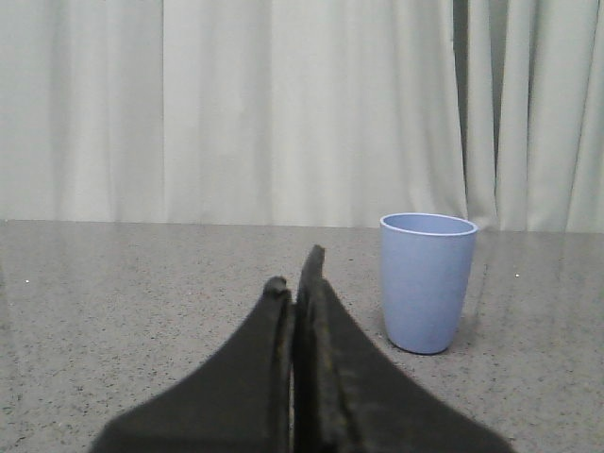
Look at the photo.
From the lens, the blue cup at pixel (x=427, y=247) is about 35.4 centimetres away.
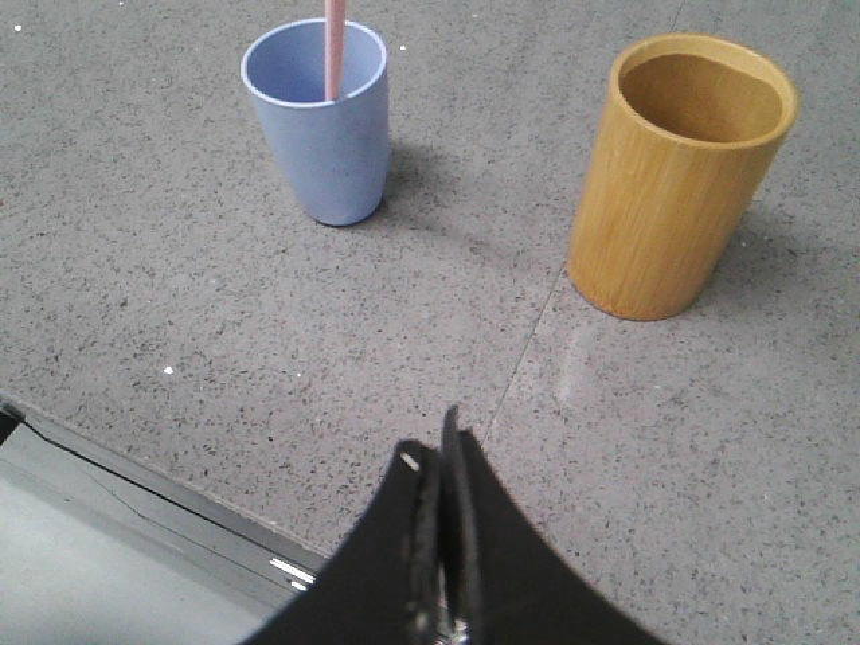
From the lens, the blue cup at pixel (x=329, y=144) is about 35.7 centimetres away.
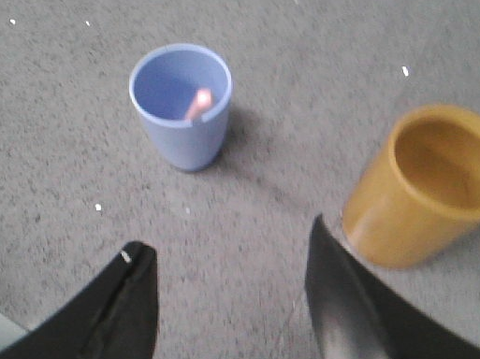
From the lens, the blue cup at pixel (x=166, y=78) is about 38.5 centimetres away.
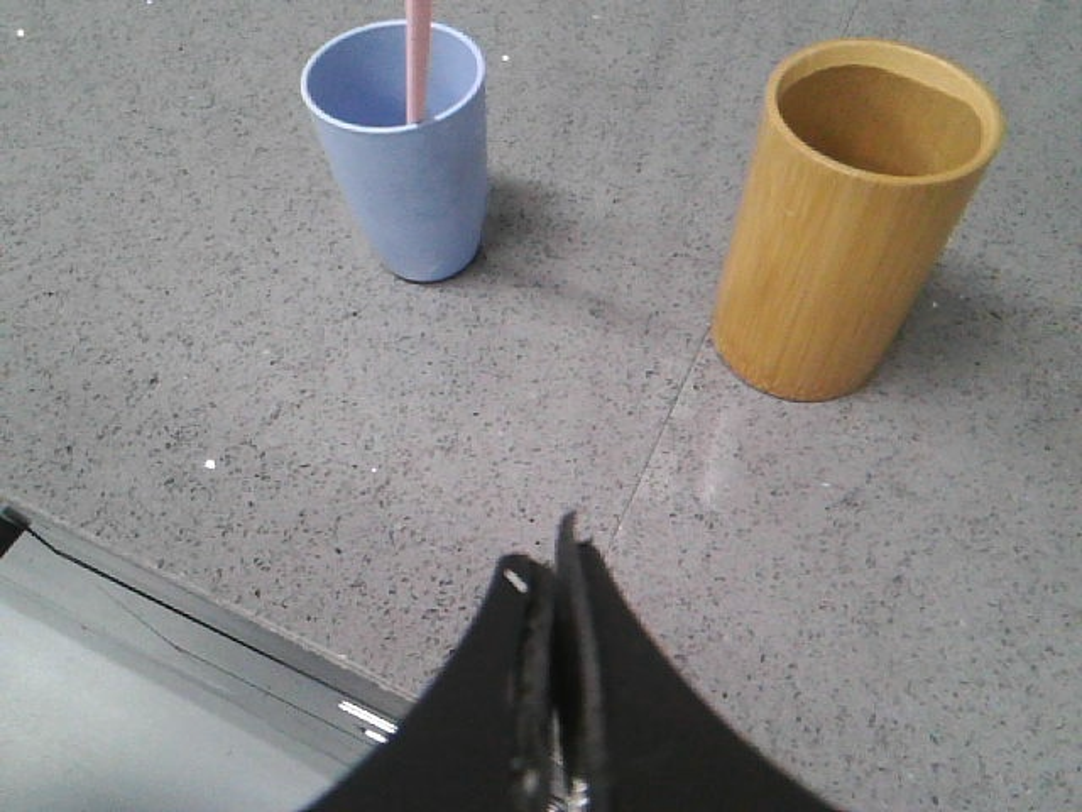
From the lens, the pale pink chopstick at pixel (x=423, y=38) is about 30.0 centimetres away.
